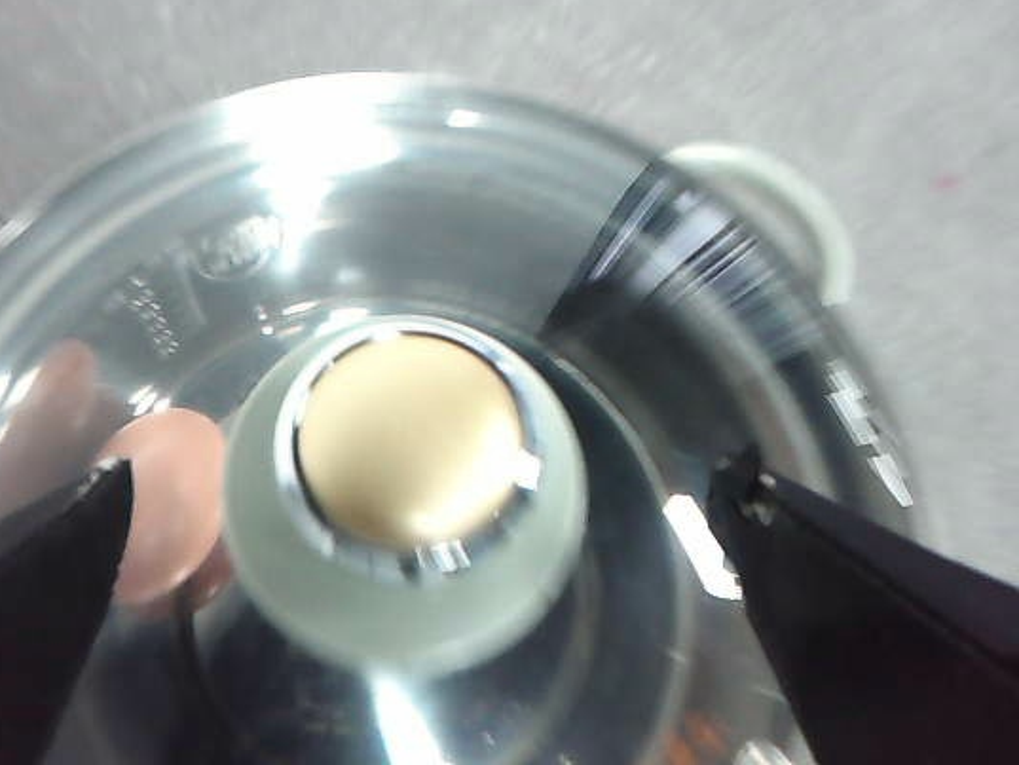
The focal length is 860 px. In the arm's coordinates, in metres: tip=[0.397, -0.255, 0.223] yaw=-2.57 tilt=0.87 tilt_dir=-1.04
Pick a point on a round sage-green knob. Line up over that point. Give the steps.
Round sage-green knob: pixel (405, 498)
Going straight down, the gripper lands at: (421, 522)
Error right in the picture: about -0.003 m
Error up in the picture: about 0.004 m
Picture right, in the arm's axes = (cos(yaw), sin(yaw)) = (cos(-2.57), sin(-2.57)) = (-0.841, -0.541)
Picture up, in the arm's axes = (-sin(yaw), cos(yaw)) = (0.541, -0.841)
Move = error right * picture right + error up * picture up = -0.003 * (-0.841, -0.541) + 0.004 * (0.541, -0.841) = (0.005, -0.002) m
Target = tip + move = (0.397, -0.255) + (0.005, -0.002) = (0.402, -0.257) m
Length of the move = sqrt(0.005^2 + (-0.002)^2) = 0.005 m
Lined up before moving (within 0.02 m)? 0.005 < 0.02, so yes
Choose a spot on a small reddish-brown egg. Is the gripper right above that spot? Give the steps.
Small reddish-brown egg: pixel (175, 502)
Going straight down, the gripper lands at: (421, 522)
Error right in the picture: about -0.072 m
Error up in the picture: about 0.037 m
Picture right, in the arm's axes = (cos(yaw), sin(yaw)) = (cos(-2.57), sin(-2.57)) = (-0.841, -0.541)
Picture up, in the arm's axes = (-sin(yaw), cos(yaw)) = (0.541, -0.841)
Move = error right * picture right + error up * picture up = -0.072 * (-0.841, -0.541) + 0.037 * (0.541, -0.841) = (0.081, 0.008) m
Target = tip + move = (0.397, -0.255) + (0.081, 0.008) = (0.478, -0.247) m
Length of the move = sqrt(0.081^2 + 0.008^2) = 0.081 m
Lined up (within 0.02 m)? 0.081 >= 0.02, so no
